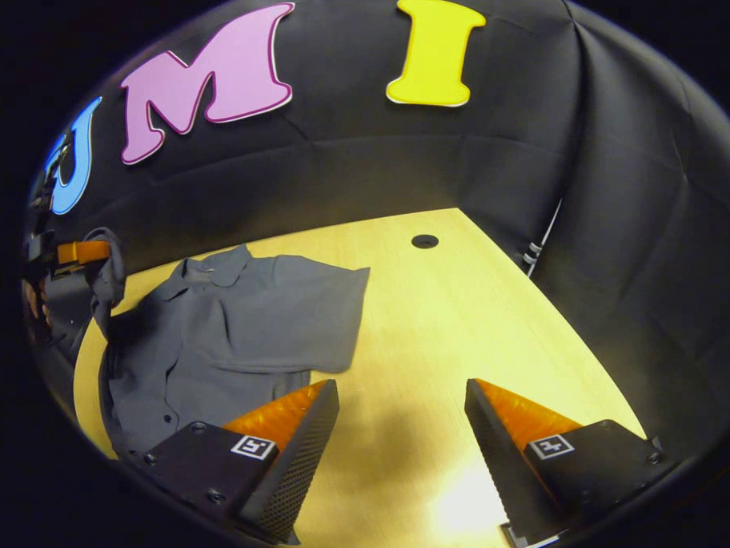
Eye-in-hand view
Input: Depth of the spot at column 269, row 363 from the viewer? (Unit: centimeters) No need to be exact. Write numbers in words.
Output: twenty-eight centimetres
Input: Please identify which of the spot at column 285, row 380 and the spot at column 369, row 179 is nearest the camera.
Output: the spot at column 285, row 380
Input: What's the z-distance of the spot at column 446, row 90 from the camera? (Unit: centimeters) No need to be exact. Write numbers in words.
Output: thirty-three centimetres
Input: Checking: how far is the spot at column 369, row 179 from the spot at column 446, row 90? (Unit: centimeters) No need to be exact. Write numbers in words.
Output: twenty-six centimetres
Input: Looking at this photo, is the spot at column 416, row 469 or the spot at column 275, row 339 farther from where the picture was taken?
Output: the spot at column 275, row 339
